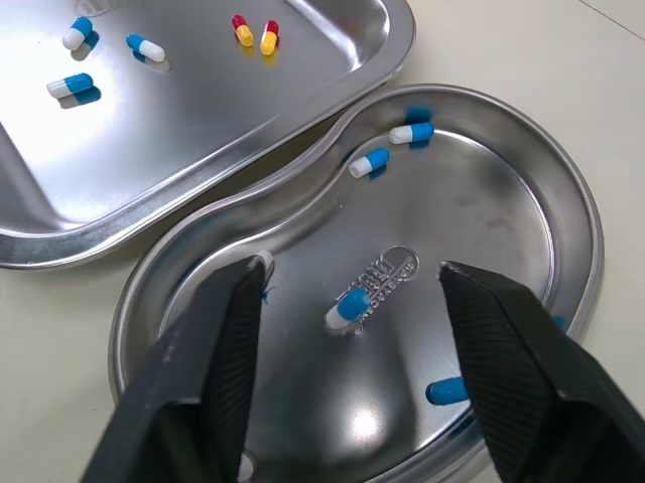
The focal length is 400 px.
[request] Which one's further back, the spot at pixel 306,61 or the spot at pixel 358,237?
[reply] The spot at pixel 306,61.
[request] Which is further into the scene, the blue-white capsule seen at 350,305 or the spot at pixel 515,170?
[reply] The spot at pixel 515,170.
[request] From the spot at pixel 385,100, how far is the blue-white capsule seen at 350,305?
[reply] 8.7 cm.
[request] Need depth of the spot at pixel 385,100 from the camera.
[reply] 16.4 cm.
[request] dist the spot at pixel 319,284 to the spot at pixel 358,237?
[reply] 2.5 cm.
